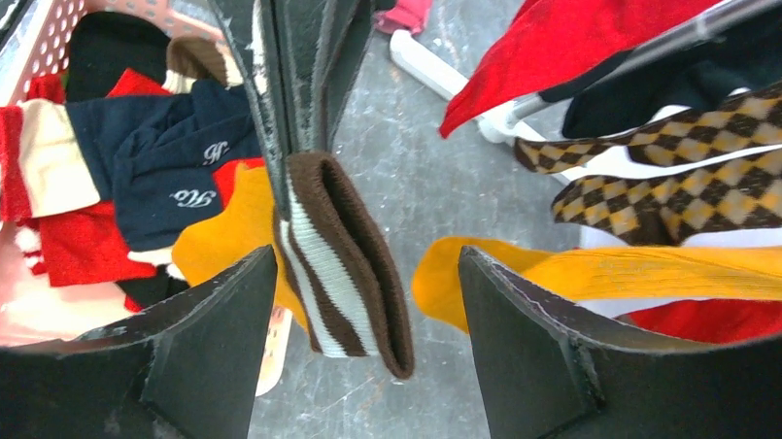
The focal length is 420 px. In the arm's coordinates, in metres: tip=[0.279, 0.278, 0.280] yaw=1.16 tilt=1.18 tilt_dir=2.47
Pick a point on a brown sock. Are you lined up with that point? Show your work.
Brown sock: pixel (344, 278)
Where the gripper would land if lowered vertically: (214, 282)
Gap right in the image ~ -0.021 m (measured parallel to the ground, though from here the point appears right of the landing spot)
Gap up in the image ~ -0.010 m
Image right, in the arm's axes = (cos(yaw), sin(yaw)) = (cos(1.16), sin(1.16)) = (0.399, 0.917)
Image up, in the arm's axes = (-sin(yaw), cos(yaw)) = (-0.917, 0.399)
Move = gap right * image right + gap up * image up = -0.021 * (0.399, 0.917) + (-0.010) * (-0.917, 0.399) = (0.001, -0.023) m
Goal = tip + move = (0.279, 0.278) + (0.001, -0.023) = (0.280, 0.255) m
Distance to move = sqrt(0.001**2 + (-0.023)**2) = 0.023 m
Lined up (within 0.02 m)? 0.023 >= 0.02, so no
